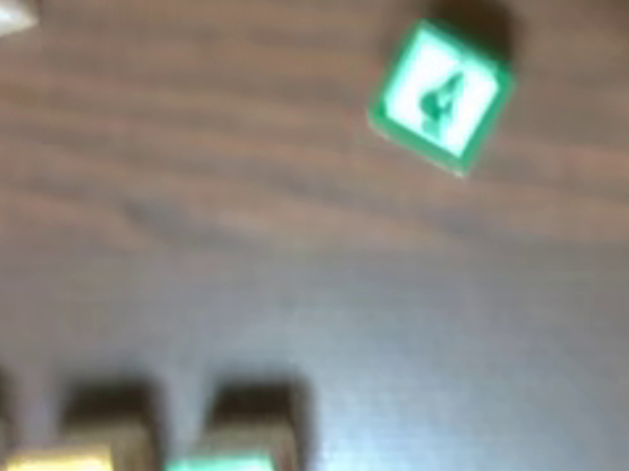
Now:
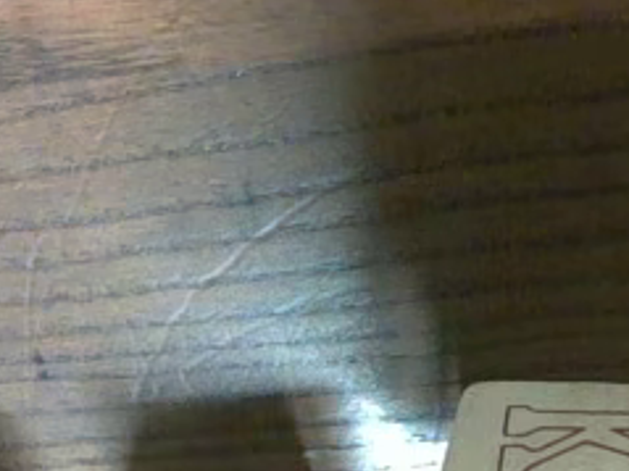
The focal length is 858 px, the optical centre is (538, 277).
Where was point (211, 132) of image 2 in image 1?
[278, 272]
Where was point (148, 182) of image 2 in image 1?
[248, 288]
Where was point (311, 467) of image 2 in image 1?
[293, 415]
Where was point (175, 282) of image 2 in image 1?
[250, 329]
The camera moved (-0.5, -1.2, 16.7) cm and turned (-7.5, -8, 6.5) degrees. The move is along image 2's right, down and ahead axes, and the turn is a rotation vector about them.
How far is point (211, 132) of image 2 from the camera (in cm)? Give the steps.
Same point in image 1: (278, 272)
Lens distortion: small
Corrected for the turn = (278, 272) rotated by (7.5, 8, -6.5) degrees = (398, 183)
Parallax in x = 398 − 211 = 187 px
Pixels from centre = 398 − 538 = -140 px
Depth = (focal length × move right − pixels from centre × move ahead) ÷ parallax = (858 × (-0.5) − (-140) × 16.7) ÷ 187 = (-429 − (-2338)) ÷ 187 = 1909 ÷ 187 = 10.2 cm
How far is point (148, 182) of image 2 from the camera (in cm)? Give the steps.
Same point in image 1: (248, 288)
Lens distortion: small
Corrected for the turn = (248, 288) rotated by (7.5, 8, -6.5) degrees = (372, 202)
Parallax in x = 372 − 148 = 224 px
Pixels from centre = 372 − 538 = -166 px
Depth = (focal length × move right − pixels from centre × move ahead) ÷ parallax = (858 × (-0.5) − (-166) × 16.7) ÷ 224 = (-429 − (-2772.2)) ÷ 224 = 2343.2 ÷ 224 = 10.5 cm
